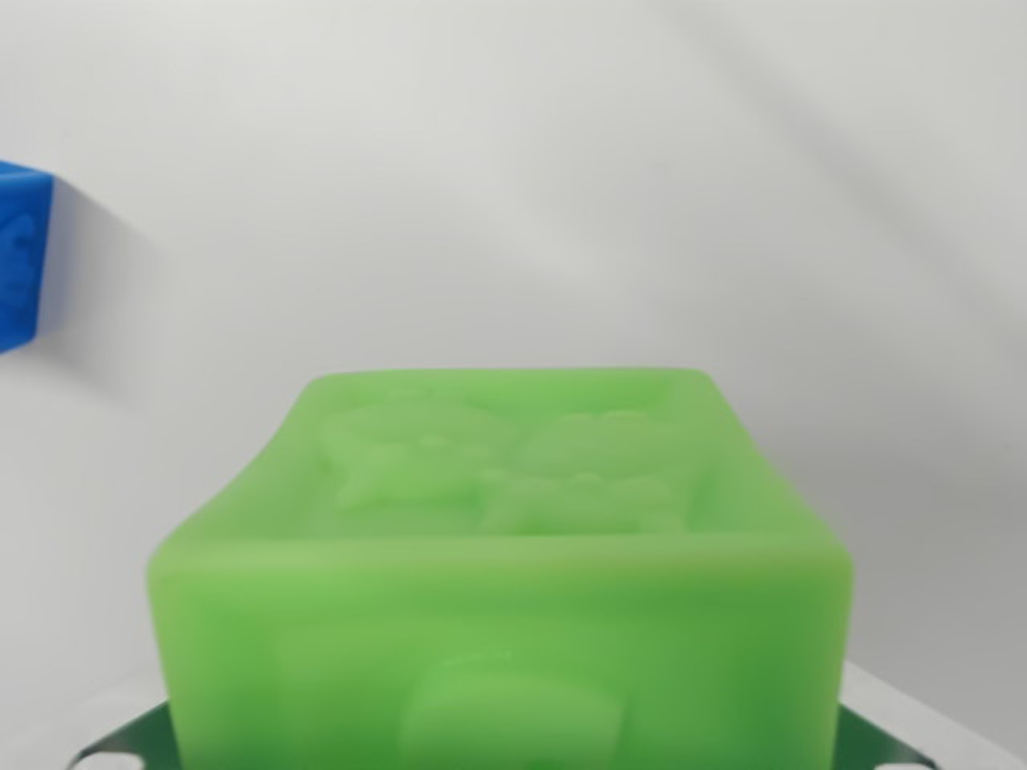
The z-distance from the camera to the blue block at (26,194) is 23.1 centimetres.
